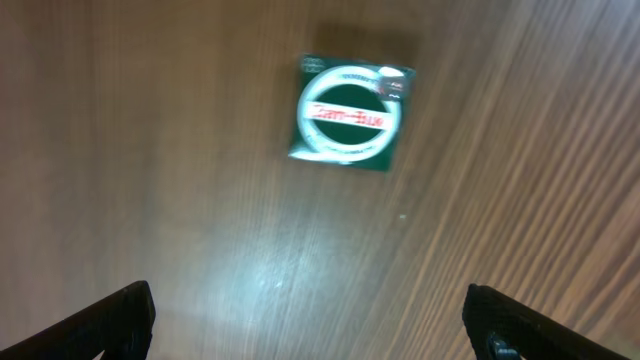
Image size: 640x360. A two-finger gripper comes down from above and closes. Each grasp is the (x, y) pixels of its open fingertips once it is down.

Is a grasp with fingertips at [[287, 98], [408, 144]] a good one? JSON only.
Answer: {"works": true}

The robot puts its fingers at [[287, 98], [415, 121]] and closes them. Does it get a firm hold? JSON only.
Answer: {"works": true}

